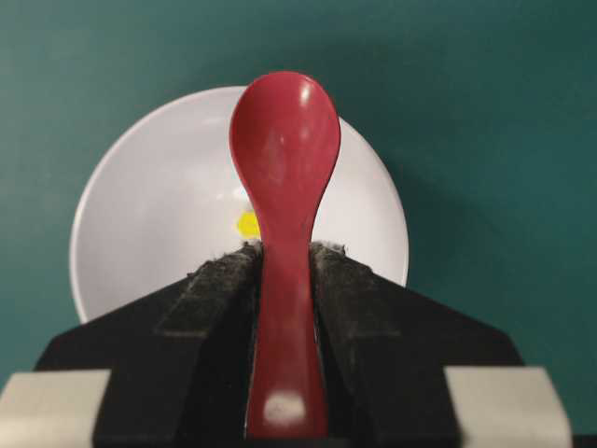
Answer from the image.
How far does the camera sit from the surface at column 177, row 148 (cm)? 31.3 cm
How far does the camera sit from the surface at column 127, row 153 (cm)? 29.5 cm
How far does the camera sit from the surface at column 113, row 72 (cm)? 36.7 cm
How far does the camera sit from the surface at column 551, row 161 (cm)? 33.7 cm
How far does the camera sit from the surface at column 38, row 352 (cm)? 34.4 cm
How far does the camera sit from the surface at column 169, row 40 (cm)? 36.7 cm
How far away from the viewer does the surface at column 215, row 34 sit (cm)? 36.5 cm
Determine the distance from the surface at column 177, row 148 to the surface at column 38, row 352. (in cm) 14.3 cm
